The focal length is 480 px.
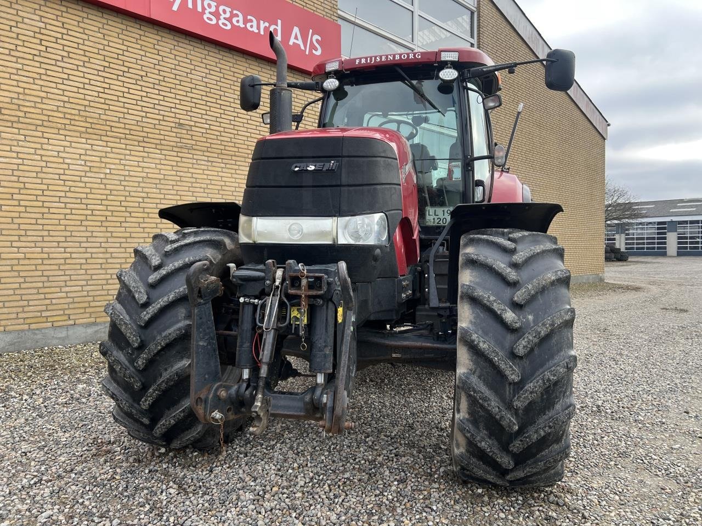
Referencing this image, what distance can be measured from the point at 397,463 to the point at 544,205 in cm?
171

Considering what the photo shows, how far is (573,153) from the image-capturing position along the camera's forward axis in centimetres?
1582

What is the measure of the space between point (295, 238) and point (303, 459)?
4.32 feet

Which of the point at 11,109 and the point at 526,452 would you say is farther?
the point at 11,109

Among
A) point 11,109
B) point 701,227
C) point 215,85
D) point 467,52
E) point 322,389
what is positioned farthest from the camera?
point 701,227

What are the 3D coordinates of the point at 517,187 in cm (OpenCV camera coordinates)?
(155, -70, 445)

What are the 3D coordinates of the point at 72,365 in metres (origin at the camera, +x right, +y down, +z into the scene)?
(-2.82, 1.04, 4.84)

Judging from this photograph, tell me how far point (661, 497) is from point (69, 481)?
3.09 metres

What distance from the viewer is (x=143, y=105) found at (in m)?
6.09

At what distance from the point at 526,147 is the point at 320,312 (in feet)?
42.6

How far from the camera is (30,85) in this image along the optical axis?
5.14 m

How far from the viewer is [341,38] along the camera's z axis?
858 cm

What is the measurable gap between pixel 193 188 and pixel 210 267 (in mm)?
4699

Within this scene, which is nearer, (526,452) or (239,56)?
(526,452)

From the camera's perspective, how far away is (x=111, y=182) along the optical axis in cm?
582

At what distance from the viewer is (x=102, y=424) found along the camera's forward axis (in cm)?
333

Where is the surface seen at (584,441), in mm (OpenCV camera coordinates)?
(1543, 1180, 3164)

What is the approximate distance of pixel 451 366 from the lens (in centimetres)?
288

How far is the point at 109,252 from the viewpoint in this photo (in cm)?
586

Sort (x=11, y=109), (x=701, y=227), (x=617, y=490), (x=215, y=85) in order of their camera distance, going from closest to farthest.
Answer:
(x=617, y=490) < (x=11, y=109) < (x=215, y=85) < (x=701, y=227)

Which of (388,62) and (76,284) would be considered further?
(76,284)

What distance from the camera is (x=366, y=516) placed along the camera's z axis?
2221mm

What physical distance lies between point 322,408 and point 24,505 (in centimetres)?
159
